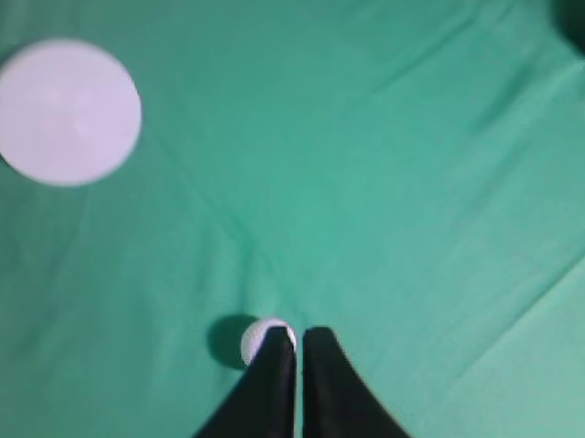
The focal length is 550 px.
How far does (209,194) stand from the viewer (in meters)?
0.465

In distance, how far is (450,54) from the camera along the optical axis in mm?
522

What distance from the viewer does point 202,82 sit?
1.629 feet

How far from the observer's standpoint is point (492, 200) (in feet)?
1.572

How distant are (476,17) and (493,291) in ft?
0.880

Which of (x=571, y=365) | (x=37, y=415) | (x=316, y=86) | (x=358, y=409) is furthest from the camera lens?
(x=316, y=86)

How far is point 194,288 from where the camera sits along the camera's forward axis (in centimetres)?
43.9

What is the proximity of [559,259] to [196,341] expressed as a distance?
0.994ft

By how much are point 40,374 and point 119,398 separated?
0.199 ft

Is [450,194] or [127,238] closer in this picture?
[127,238]

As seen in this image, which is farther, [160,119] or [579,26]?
[579,26]

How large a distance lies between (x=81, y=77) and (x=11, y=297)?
188 mm

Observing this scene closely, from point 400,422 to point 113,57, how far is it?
0.389 m

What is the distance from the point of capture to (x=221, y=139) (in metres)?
0.481

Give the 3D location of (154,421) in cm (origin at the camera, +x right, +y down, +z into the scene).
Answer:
(-9.9, 14.5, 40.8)

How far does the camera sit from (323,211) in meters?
0.468

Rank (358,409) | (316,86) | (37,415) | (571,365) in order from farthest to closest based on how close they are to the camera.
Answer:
(316,86) > (571,365) > (37,415) > (358,409)

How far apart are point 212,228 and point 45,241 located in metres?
0.129

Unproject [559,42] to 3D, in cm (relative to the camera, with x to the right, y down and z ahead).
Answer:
(25.6, -17.0, 53.0)

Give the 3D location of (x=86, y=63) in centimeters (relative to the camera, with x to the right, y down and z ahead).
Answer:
(-17.6, -13.3, 47.8)

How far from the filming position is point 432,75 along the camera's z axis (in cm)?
51.5

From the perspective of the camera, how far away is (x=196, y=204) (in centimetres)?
46.1

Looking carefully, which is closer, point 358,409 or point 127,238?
point 358,409
